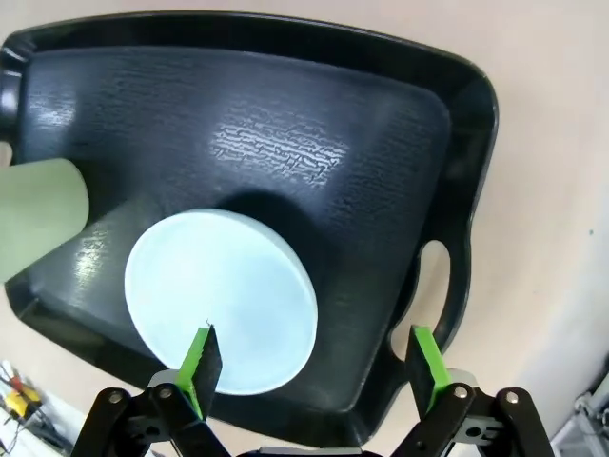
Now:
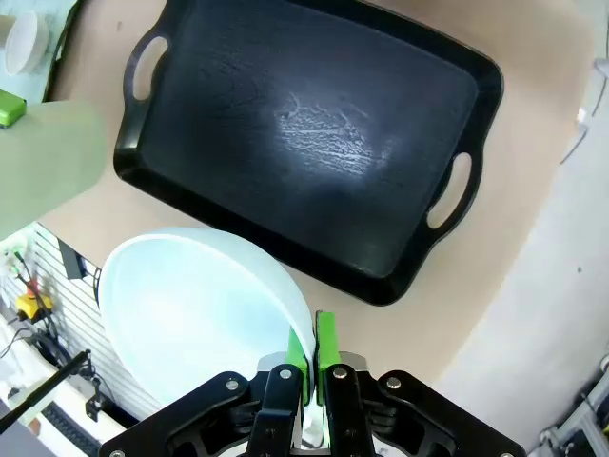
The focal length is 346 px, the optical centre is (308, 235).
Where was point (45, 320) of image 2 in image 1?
[37, 413]
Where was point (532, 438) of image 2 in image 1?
[567, 407]
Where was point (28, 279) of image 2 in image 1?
[8, 379]
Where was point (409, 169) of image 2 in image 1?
[351, 277]
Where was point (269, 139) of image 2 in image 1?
hidden
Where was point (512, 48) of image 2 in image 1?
[498, 25]
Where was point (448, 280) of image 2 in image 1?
hidden
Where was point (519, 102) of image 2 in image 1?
[523, 123]
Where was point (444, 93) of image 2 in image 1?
[389, 139]
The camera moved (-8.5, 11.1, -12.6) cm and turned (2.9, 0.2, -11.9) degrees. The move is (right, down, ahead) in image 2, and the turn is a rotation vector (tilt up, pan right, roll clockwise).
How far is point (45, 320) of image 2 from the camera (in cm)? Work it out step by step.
Match in image 1: (37, 413)
Lens distortion: too large to triangulate
Depth ≈ 71.3 cm
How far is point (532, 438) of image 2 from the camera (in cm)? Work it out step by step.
Match in image 1: (567, 407)
Lens distortion: too large to triangulate
Depth ≈ 131.6 cm
